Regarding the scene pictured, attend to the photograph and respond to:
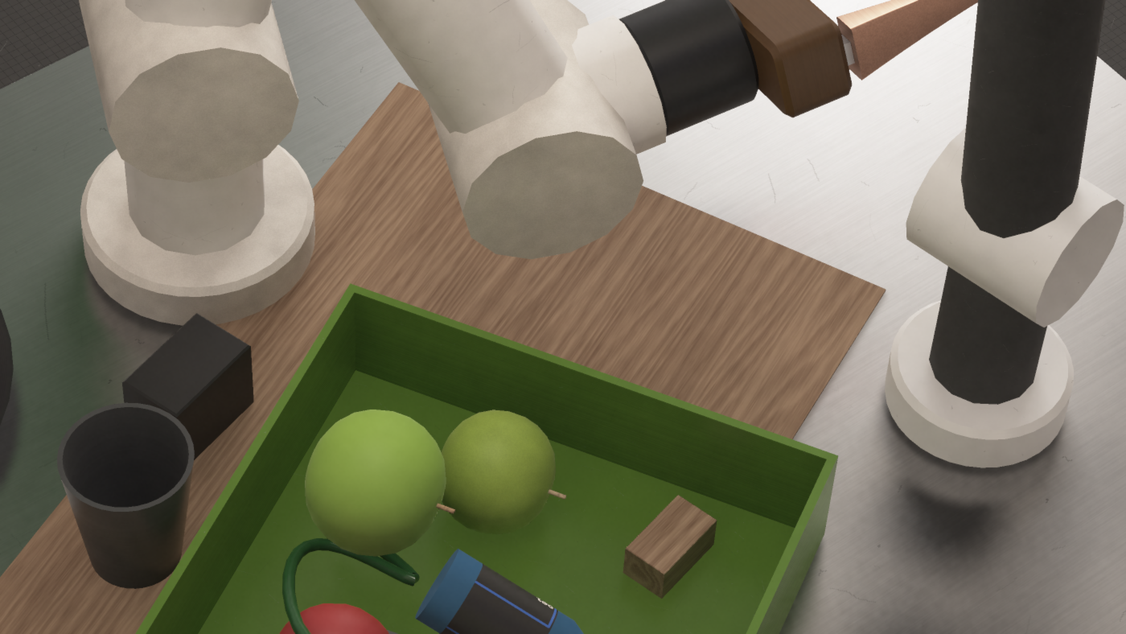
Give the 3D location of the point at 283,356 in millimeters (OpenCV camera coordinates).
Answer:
(-167, 24, 1910)

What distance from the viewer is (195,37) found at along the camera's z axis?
5.784 ft

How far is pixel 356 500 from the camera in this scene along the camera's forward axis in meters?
1.71

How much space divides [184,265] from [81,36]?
4.146 feet

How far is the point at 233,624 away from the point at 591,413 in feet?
0.78

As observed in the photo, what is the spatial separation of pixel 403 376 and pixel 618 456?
0.14 metres

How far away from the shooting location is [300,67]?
206.5 cm

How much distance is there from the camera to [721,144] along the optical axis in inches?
80.18

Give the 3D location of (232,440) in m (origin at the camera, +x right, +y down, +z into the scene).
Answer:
(-0.193, 0.072, 1.869)

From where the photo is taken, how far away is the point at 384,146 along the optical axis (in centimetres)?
202.1

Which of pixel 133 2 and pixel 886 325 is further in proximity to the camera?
pixel 886 325

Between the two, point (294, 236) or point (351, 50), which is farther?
point (351, 50)

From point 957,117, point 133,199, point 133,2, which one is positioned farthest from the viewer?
point 957,117

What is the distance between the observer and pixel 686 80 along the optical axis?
1.86 m

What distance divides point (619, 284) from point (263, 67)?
0.29 m

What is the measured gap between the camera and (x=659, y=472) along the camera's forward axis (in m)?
1.85

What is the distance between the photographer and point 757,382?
1.91 m
